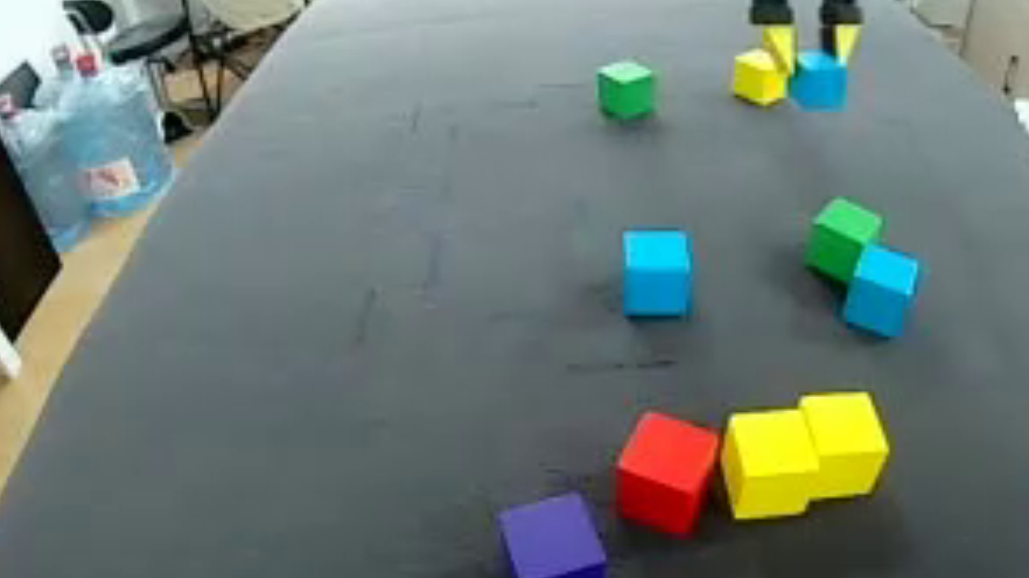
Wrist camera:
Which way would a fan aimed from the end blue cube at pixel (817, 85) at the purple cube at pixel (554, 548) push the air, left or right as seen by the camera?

left

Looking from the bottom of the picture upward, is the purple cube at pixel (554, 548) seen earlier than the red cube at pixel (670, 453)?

yes

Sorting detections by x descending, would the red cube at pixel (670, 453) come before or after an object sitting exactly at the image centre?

before

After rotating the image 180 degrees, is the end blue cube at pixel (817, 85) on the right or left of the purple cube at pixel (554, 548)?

left

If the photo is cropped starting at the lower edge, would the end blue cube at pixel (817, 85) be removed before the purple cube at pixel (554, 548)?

no

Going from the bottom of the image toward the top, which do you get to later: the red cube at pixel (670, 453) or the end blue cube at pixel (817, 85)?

the end blue cube

